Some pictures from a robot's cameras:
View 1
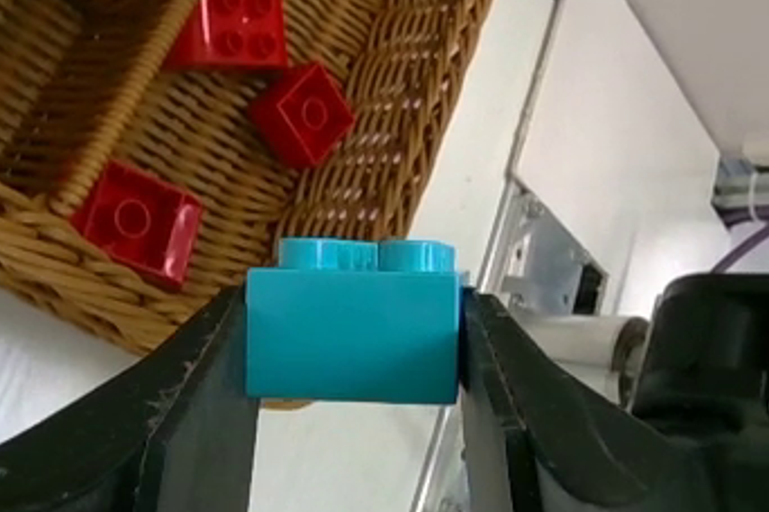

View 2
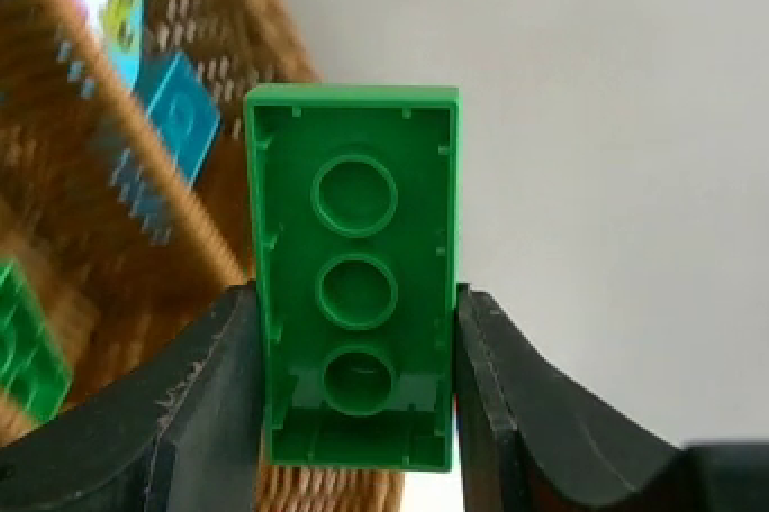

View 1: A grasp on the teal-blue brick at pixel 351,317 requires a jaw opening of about 3 centimeters.
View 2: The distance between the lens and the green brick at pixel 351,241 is 14 centimeters.
